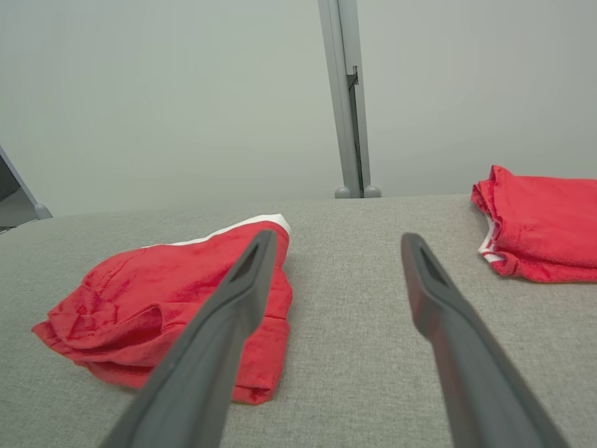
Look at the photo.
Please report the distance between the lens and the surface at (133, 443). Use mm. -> ~53 mm
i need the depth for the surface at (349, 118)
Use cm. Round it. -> ~67 cm
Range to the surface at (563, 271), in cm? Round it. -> ~24 cm
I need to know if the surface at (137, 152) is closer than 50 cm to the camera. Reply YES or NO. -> NO
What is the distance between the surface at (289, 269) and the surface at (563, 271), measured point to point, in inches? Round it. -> ~10 in
